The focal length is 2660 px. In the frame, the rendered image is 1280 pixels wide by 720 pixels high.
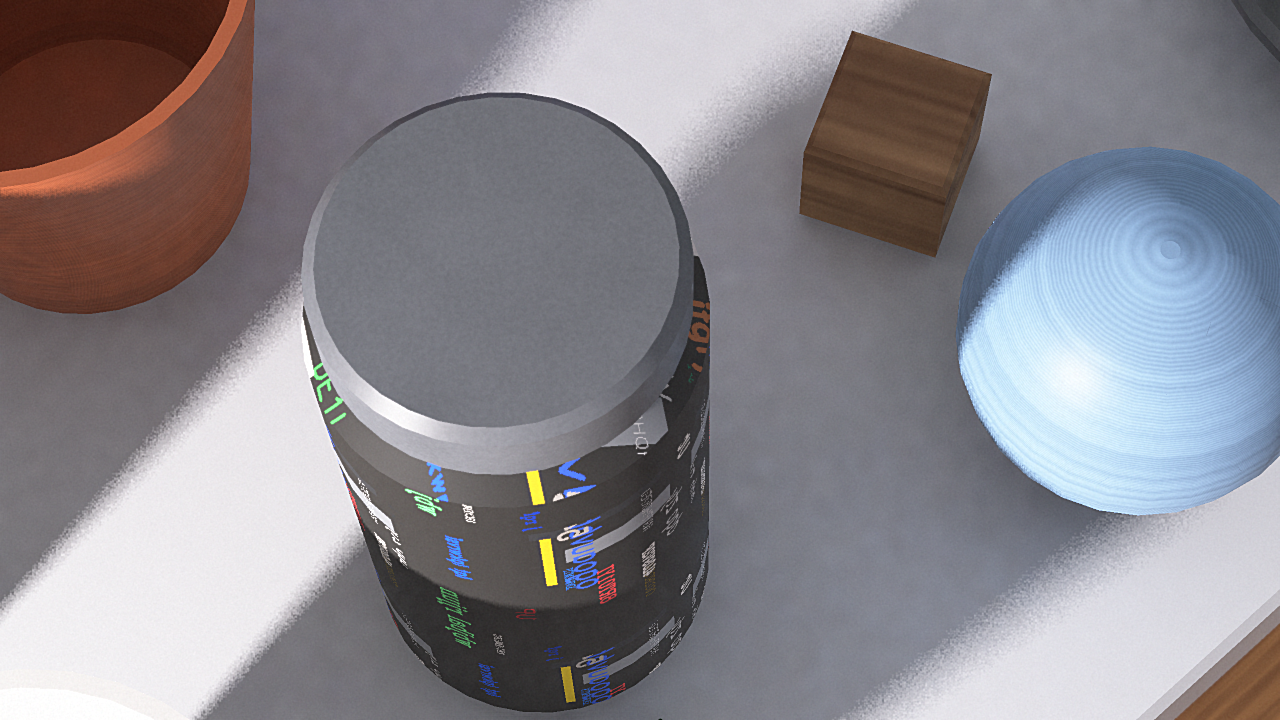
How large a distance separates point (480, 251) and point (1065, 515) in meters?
0.17

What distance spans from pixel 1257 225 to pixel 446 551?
15.5cm

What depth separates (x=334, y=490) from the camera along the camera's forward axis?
51.1 centimetres

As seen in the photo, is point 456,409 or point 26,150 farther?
point 26,150

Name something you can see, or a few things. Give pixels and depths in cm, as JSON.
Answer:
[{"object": "jar", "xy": [517, 393], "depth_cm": 37.4}]

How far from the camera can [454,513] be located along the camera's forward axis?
1.289 ft

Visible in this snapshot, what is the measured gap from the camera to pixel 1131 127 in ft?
1.77

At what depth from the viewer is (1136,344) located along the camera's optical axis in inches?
17.77

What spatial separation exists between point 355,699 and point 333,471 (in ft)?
0.15

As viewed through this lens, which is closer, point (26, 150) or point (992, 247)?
point (992, 247)

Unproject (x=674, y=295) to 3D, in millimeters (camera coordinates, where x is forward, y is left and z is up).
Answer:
(379, -5, 9)

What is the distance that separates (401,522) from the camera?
0.41 m

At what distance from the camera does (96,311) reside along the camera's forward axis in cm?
52.6

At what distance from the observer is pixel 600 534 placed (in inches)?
16.07

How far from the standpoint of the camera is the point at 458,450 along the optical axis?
37.6 cm

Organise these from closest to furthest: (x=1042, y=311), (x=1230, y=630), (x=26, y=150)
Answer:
(x=1042, y=311) → (x=1230, y=630) → (x=26, y=150)

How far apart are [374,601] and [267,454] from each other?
37 millimetres

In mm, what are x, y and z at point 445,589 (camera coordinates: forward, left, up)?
(430, 31, -37)
